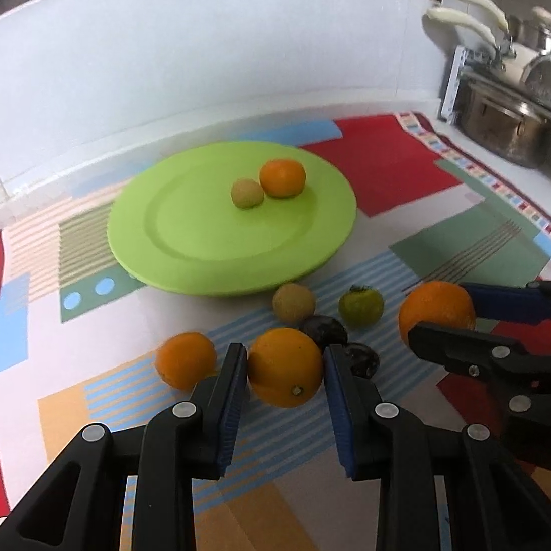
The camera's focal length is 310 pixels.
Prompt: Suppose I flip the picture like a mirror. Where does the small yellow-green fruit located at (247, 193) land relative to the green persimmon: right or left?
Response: right

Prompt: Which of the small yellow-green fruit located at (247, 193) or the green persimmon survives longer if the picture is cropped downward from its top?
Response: the green persimmon

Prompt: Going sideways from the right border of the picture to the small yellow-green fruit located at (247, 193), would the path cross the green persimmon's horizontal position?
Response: yes

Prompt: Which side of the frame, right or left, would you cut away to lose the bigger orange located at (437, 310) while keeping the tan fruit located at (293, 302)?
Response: right

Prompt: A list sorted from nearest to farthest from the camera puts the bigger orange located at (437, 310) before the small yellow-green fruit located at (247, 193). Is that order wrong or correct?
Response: correct

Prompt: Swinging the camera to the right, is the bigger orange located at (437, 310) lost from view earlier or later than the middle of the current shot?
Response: later

